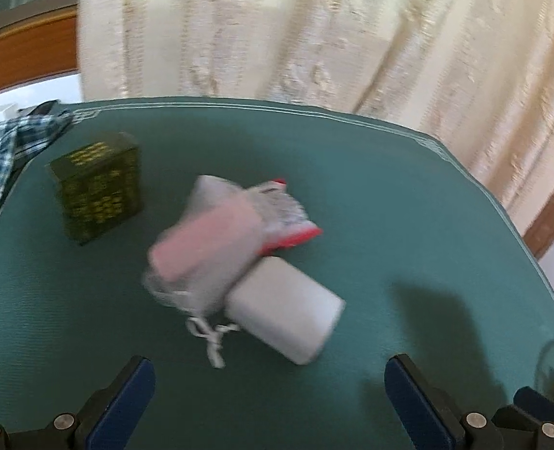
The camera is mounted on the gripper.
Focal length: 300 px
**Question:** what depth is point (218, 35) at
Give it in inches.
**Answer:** 15.8

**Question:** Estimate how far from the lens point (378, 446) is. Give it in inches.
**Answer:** 5.4

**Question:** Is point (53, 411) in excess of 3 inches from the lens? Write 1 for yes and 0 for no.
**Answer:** 1

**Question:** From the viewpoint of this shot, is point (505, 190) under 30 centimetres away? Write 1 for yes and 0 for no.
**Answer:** 0

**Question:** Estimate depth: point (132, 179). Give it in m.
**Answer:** 0.208

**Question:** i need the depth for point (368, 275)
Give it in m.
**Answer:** 0.244

